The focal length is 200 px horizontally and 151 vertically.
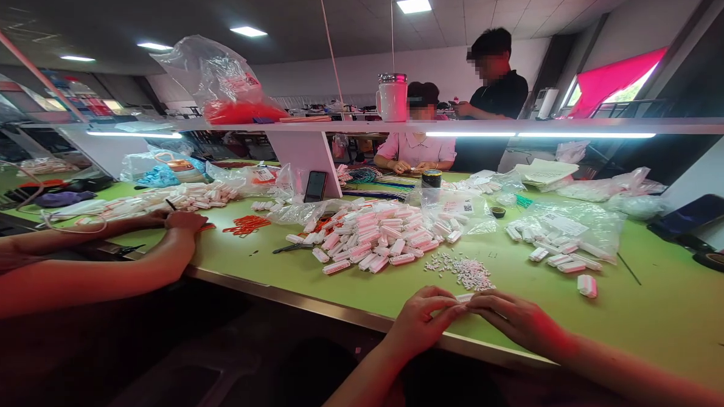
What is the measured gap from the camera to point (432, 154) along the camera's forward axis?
1.145 m

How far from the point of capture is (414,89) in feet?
3.011

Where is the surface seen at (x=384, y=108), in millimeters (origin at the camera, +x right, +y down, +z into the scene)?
(67, -354, 556)

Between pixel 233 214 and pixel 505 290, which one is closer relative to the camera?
pixel 505 290

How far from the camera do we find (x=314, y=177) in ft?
2.601

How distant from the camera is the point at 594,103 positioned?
276.3 cm

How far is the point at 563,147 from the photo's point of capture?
0.670 metres

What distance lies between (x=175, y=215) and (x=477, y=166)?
89.99 inches

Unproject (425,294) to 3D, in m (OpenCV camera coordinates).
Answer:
(0.100, 0.192, 0.299)

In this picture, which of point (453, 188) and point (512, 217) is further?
point (453, 188)

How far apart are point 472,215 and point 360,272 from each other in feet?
1.286

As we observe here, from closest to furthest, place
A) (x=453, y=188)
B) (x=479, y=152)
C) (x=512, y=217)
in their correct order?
(x=512, y=217) < (x=453, y=188) < (x=479, y=152)

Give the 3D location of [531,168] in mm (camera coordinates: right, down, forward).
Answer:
(783, -220, 789)

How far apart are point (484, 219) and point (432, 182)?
21.8 centimetres

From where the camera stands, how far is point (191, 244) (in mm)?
619

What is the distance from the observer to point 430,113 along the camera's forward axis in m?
1.015

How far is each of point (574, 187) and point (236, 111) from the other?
1221 millimetres

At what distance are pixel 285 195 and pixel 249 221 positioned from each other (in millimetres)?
194

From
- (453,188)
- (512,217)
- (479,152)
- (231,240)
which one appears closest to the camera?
(512,217)

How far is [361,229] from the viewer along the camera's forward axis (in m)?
0.503

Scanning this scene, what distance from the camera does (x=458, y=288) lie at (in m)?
0.360

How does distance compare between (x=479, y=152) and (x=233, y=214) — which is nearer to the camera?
(x=233, y=214)

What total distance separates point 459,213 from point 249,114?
75.9cm
